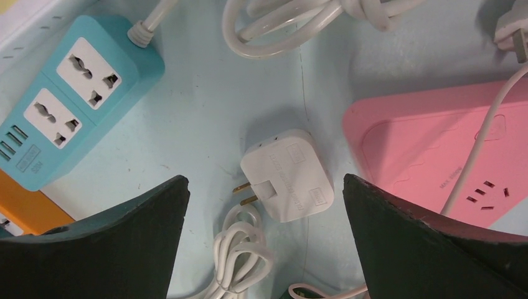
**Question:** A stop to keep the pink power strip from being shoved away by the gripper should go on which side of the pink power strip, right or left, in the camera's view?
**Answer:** Right.

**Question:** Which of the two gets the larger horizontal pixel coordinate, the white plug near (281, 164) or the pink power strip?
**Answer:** The pink power strip.

